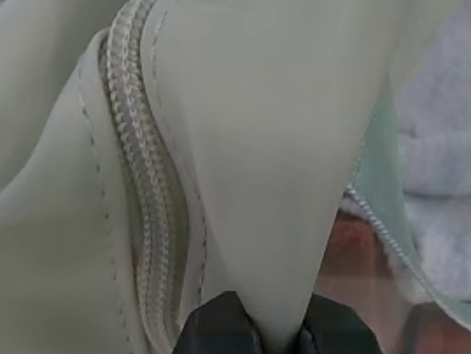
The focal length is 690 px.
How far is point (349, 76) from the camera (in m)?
0.08
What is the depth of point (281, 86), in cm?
8.6
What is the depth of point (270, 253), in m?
0.09
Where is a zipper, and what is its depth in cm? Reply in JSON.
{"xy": [153, 174], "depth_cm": 10.4}
